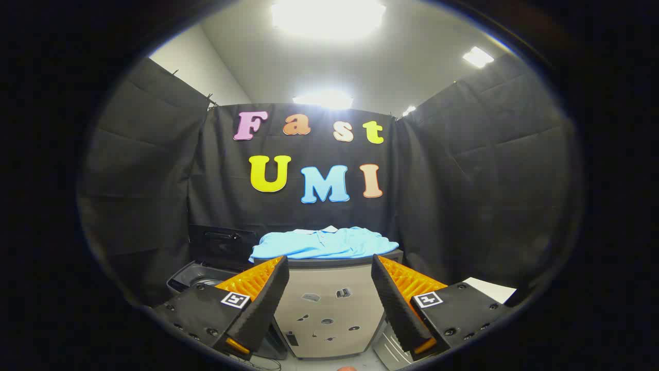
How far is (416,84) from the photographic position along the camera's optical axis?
2326 mm

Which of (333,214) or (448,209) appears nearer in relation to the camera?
(448,209)

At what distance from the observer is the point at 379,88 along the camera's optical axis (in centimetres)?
263.8

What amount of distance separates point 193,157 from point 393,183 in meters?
1.556

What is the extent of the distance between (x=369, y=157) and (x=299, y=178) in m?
0.569

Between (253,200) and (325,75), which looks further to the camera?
(325,75)

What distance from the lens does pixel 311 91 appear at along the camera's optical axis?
276.7 cm

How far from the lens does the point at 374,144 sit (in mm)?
1318

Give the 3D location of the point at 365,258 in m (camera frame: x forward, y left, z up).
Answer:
(0.373, -0.075, -0.182)

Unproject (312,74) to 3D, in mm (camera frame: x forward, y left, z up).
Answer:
(2226, 381, 2348)

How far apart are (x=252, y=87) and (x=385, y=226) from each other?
3.373m

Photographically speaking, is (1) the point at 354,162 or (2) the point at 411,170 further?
(1) the point at 354,162

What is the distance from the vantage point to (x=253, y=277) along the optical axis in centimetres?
9.9

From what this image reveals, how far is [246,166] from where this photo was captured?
1134 millimetres

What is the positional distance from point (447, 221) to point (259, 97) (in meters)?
3.731

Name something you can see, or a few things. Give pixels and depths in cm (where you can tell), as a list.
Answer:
- light blue shirt (324, 243): 43.1 cm
- washing machine (198, 275)
- grey cabinet (329, 288)
- white sheet (491, 289)

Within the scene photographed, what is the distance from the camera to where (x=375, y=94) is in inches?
111.20

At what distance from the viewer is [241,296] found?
65mm
